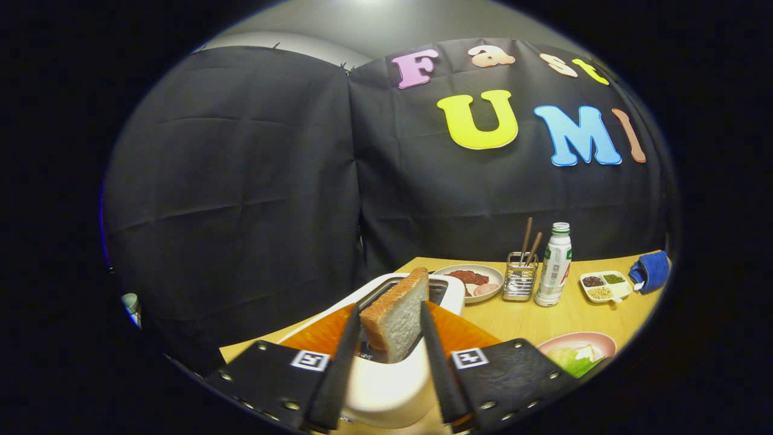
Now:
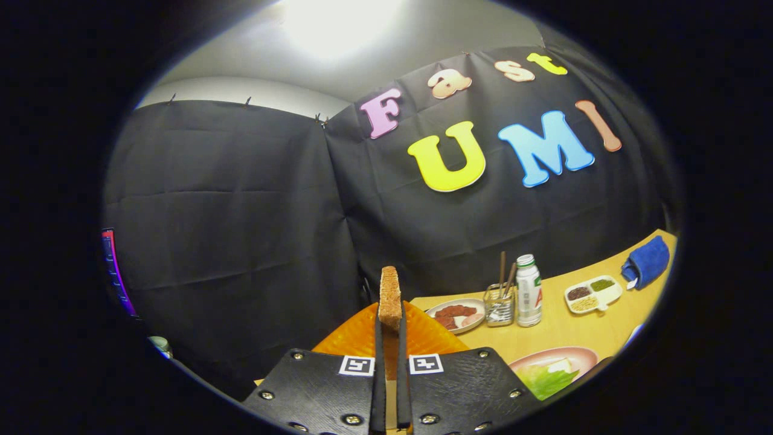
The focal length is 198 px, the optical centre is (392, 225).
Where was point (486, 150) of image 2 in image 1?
[520, 120]
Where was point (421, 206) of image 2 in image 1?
[441, 159]
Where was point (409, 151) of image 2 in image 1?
[439, 104]
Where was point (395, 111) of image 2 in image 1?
[429, 68]
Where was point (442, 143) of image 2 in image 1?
[475, 103]
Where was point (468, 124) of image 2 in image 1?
[506, 93]
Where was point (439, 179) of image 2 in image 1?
[466, 136]
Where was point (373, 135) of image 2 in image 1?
[401, 85]
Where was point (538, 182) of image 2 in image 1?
[567, 164]
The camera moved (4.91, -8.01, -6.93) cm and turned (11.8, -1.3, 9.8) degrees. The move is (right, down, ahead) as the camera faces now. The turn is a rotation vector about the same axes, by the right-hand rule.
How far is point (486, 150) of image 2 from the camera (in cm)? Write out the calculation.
In image 1: (520, 120)
Lens distortion: too large to triangulate
Estimated depth ≈ 67.8 cm
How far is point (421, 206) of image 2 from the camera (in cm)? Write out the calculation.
In image 1: (441, 159)
Lens distortion: too large to triangulate
Estimated depth ≈ 83.6 cm
